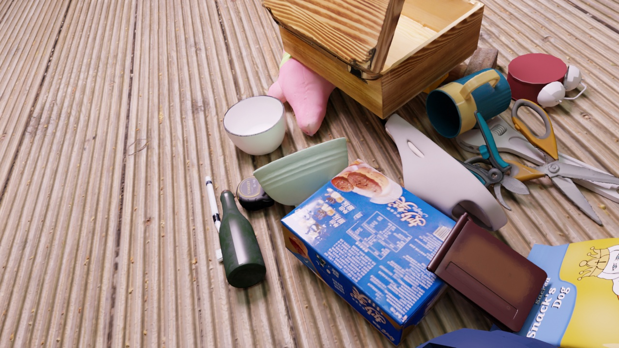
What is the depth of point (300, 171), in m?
0.639
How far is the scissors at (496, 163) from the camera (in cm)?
65.4
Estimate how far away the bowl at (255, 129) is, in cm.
81.7
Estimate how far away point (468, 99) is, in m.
0.656
